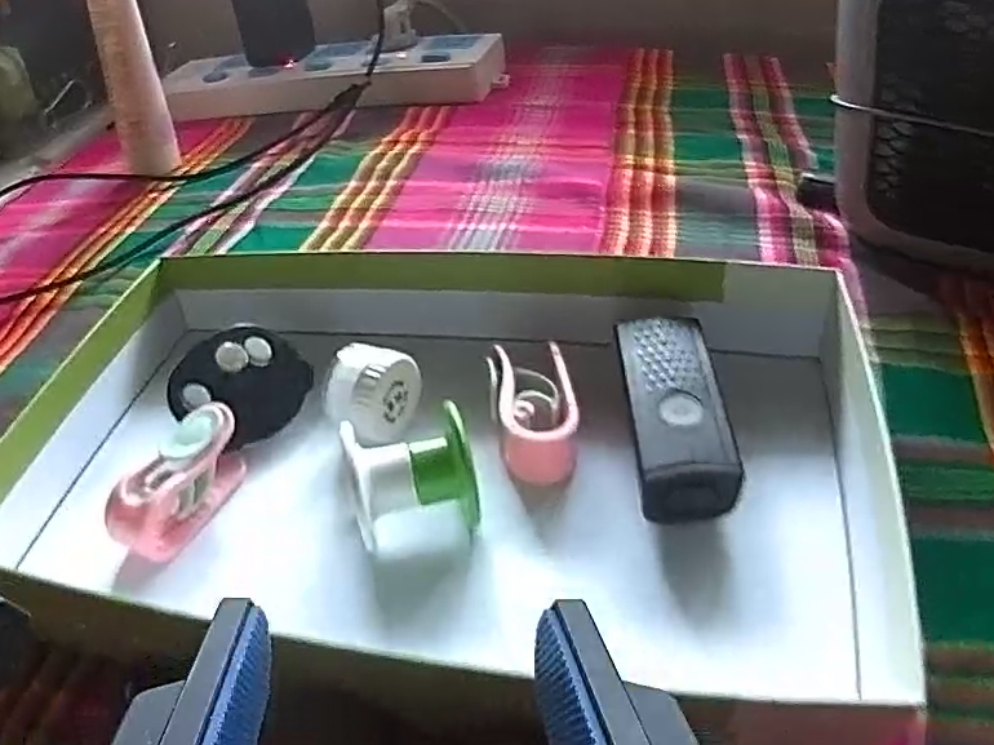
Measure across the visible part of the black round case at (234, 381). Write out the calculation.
True size: about 4.1 cm
Endpoints: (185, 352), (294, 416)
Size in the image = sqrt((294 - 185)^2 + (416 - 352)^2) = 126 px
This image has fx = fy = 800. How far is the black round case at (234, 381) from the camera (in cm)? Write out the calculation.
Depth = focal length * true size / size in the image = 800 * 4.1 / 126 = 26.0 cm
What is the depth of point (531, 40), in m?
0.56
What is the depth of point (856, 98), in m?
0.24
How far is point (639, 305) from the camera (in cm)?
24.2
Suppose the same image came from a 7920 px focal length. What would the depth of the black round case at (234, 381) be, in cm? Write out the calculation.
Depth = focal length * true size / size in the image = 7920 * 4.1 / 126 = 257.7 cm
